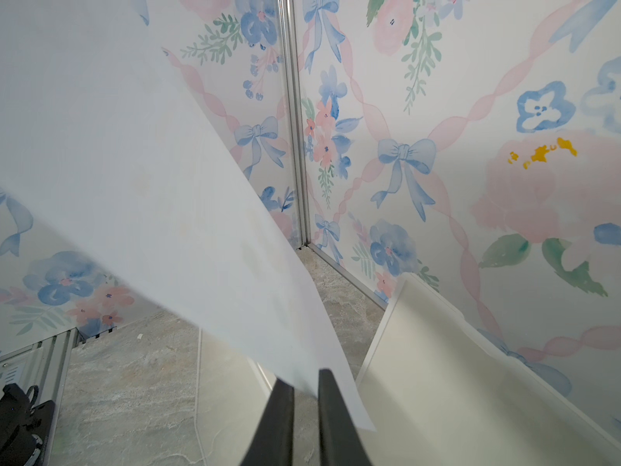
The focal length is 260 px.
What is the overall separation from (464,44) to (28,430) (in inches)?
37.46

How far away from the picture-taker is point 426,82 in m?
0.47

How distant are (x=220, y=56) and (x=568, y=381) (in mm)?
942

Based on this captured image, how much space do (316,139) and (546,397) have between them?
2.330ft

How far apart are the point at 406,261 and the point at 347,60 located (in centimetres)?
45.9

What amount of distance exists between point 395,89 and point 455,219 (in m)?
0.27

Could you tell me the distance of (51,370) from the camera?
60.3 centimetres

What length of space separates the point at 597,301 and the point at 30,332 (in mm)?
1153

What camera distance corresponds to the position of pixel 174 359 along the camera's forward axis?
0.61m

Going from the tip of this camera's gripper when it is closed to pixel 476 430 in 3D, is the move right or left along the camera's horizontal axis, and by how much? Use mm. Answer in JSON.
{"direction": "right", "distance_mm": 170}

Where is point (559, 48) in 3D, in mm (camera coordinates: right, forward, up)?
(307, 317, 212)

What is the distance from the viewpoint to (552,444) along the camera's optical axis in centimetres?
21.3

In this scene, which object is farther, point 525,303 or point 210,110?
point 210,110

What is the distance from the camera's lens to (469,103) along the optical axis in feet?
1.37

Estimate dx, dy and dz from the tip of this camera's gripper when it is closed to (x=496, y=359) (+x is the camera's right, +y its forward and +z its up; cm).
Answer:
(18.2, 15.9, -6.5)

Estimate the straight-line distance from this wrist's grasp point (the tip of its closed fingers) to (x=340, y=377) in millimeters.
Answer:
26

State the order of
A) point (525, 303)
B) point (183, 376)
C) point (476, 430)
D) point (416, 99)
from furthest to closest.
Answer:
point (183, 376) > point (416, 99) > point (525, 303) > point (476, 430)

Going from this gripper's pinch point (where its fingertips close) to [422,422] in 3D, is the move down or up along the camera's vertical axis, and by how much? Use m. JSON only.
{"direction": "down", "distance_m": 0.170}

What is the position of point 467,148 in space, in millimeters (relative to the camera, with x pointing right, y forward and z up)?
(267, 440, 133)

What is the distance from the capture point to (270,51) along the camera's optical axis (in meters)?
0.72

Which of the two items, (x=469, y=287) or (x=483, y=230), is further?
(x=469, y=287)

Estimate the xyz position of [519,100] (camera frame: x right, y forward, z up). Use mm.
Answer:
(296, 364, 175)

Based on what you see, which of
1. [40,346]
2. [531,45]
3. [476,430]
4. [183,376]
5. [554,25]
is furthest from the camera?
[40,346]

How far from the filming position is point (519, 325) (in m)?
0.45

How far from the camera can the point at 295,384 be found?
0.299 ft

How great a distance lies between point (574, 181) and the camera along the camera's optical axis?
340mm

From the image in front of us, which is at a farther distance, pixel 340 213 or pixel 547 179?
pixel 340 213
